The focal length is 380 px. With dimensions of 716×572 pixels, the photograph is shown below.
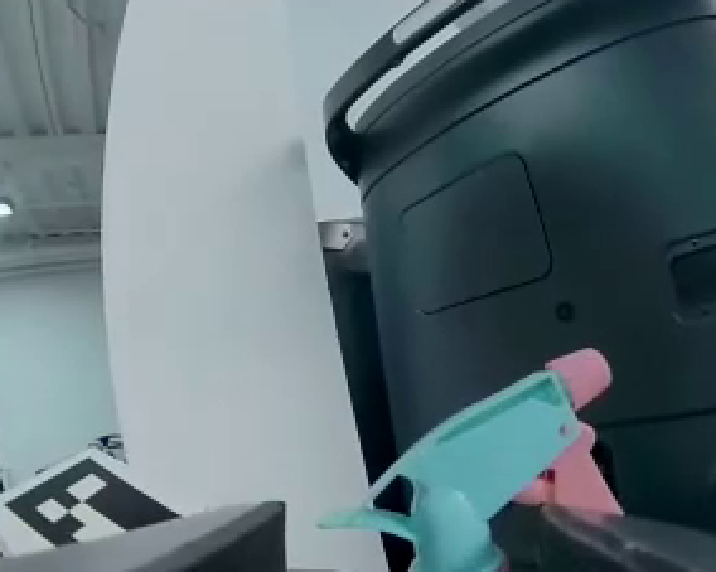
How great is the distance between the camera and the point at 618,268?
25.1 cm

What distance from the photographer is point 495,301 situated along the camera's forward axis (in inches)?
12.92

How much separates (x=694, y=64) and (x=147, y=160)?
0.524m

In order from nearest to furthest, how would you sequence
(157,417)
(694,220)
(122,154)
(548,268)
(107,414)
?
(694,220)
(548,268)
(157,417)
(122,154)
(107,414)

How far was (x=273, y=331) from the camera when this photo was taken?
407 millimetres

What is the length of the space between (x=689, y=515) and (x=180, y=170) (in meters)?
0.578

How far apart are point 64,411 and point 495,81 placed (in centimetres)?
393.4

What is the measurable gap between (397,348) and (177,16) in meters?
0.536

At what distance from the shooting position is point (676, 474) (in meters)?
0.204

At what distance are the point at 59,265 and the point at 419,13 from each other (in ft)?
13.378

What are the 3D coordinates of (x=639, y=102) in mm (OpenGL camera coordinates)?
(221, 156, -246)

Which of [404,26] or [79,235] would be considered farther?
[79,235]

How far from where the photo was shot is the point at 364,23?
2.164 m

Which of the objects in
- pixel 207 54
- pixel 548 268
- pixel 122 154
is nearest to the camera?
pixel 548 268

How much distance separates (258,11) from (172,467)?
0.623 m

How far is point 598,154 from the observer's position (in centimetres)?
26.7

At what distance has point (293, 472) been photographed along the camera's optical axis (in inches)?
14.58

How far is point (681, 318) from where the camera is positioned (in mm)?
216

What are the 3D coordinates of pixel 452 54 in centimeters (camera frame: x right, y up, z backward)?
(9.5, 25.1, -37.2)

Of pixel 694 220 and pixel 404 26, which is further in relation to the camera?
pixel 404 26

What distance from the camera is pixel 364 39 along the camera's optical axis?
2121mm

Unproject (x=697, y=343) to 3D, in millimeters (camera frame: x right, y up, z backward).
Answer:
(241, -37, -206)

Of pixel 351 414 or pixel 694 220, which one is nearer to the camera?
pixel 694 220
